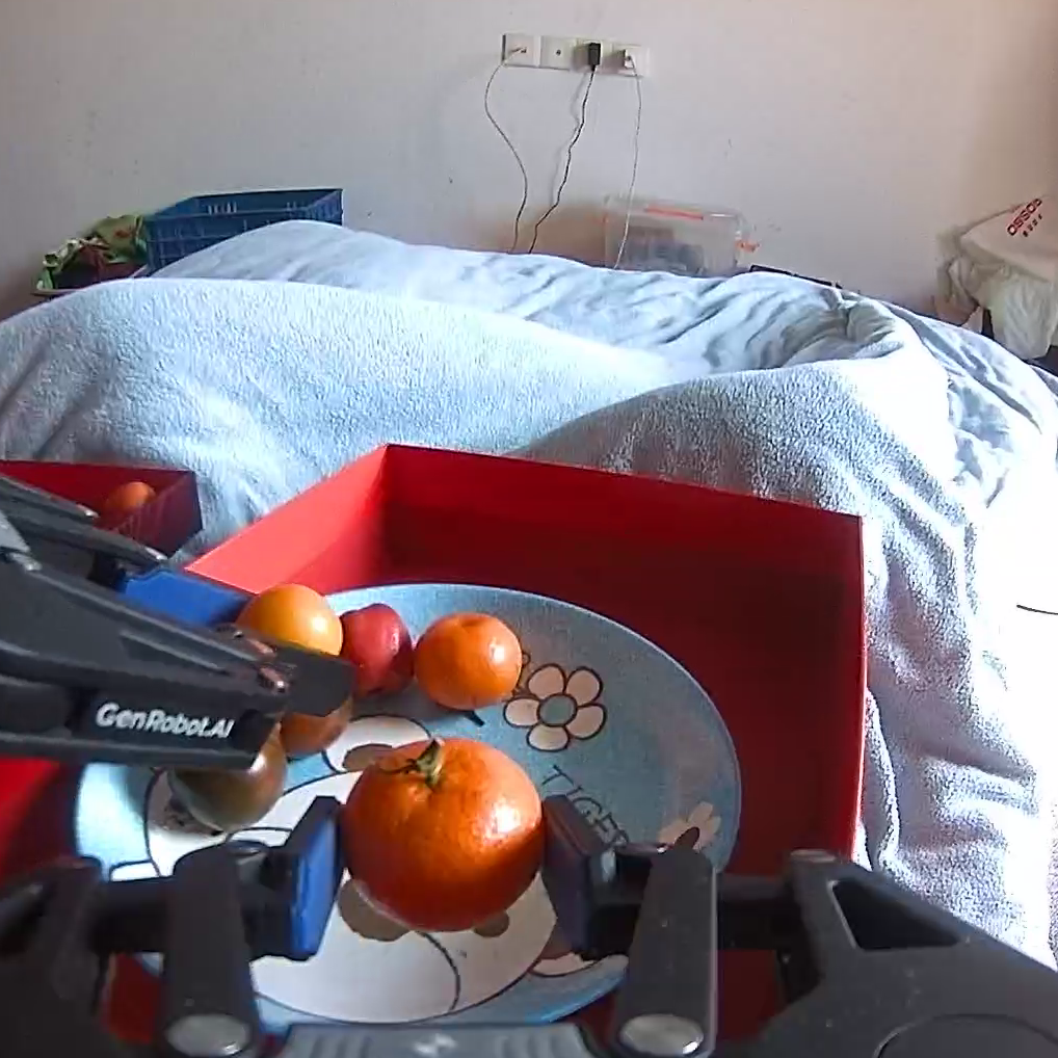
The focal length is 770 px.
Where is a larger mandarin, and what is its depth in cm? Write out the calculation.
Location: (444, 830)
Edge pixels: (439, 739), (447, 931)
Size in the image = sqrt((447 - 439)^2 + (931 - 739)^2) = 192 px
Real size: about 3.3 cm
Distance from the camera = focal length * real size / size in the image = 770 * 3.3 / 192 = 13.2 cm
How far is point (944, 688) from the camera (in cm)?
30.4
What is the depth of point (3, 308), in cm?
213.8
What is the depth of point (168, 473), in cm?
38.0
